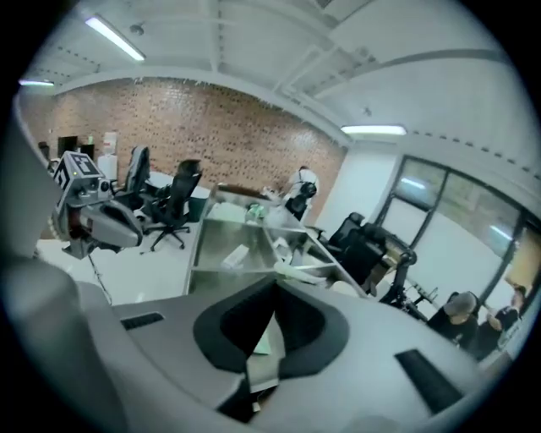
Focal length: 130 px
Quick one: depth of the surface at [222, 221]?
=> 1.4ft
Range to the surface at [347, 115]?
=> 6.2ft
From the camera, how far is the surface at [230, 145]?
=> 7.0ft
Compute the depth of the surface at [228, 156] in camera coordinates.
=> 7.3ft
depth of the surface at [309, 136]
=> 7.9ft
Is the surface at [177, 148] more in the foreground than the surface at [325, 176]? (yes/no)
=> yes
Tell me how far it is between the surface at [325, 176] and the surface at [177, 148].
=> 10.8ft
